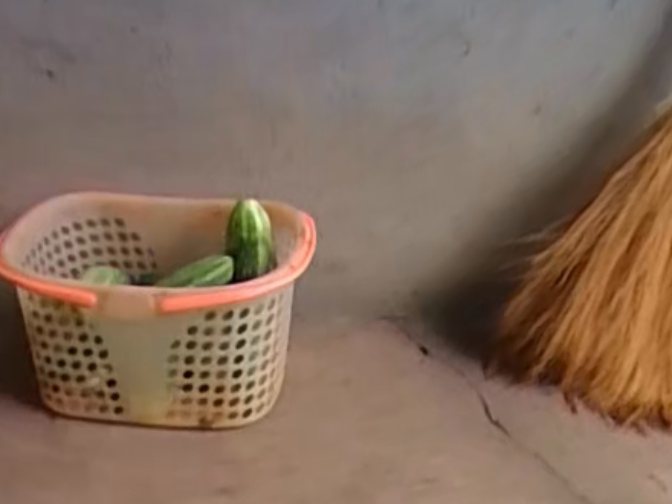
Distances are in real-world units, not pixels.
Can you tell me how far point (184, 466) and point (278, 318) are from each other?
0.221 meters

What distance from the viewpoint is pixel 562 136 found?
1.464m

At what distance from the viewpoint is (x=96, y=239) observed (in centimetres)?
137.8

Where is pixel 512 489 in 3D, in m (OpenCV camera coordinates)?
(0.217, 0.292, 1.107)

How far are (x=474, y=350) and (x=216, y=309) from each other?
46.8 centimetres

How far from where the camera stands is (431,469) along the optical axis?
1.132 m

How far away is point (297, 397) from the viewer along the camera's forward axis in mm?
1237

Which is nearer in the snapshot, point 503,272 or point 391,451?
point 391,451

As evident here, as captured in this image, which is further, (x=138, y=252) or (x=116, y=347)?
(x=138, y=252)

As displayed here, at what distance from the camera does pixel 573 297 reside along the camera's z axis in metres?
1.286

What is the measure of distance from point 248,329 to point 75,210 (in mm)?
458

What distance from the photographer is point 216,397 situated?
116.7 centimetres

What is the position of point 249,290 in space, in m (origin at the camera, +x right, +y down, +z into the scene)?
(-0.105, 0.047, 1.075)

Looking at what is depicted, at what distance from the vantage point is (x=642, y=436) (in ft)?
3.947

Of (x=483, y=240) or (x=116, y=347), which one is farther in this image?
(x=483, y=240)

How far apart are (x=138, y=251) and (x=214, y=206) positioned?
0.571ft

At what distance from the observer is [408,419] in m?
1.220

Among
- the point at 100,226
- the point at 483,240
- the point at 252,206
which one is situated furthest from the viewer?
the point at 483,240

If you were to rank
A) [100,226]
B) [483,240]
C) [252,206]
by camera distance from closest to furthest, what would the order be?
[252,206]
[100,226]
[483,240]

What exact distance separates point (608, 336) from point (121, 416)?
68.9 centimetres

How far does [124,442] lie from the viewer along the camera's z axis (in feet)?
3.806

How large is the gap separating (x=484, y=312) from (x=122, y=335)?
546mm

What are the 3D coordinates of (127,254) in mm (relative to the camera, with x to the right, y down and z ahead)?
(-323, 4, 1367)
